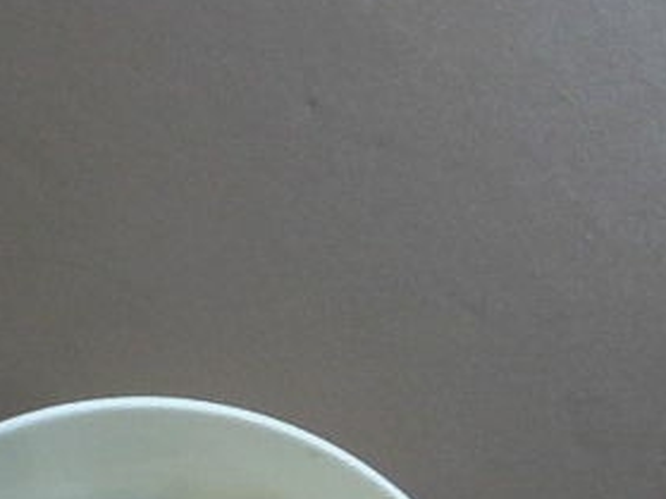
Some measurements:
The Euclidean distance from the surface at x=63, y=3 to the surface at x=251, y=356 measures 0.079 metres.
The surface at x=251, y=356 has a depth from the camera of 0.213 metres.
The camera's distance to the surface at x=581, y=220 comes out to 0.244 metres.
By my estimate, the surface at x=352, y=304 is 0.223 metres from the camera.
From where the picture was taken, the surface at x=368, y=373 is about 0.221 metres away.
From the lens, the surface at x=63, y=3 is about 0.214 metres away.
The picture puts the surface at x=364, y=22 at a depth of 0.236 metres.
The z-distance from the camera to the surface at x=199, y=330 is 0.210 metres.
